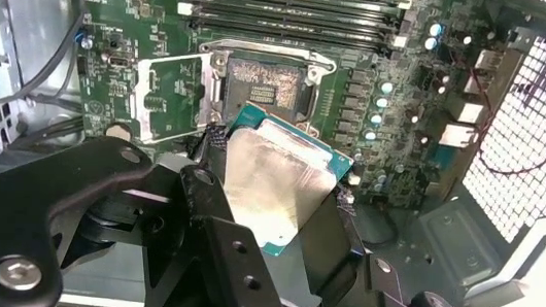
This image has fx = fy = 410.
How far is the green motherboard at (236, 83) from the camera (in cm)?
31.2
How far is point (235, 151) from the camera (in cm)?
13.7
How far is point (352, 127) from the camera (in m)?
0.332
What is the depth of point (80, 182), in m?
0.086
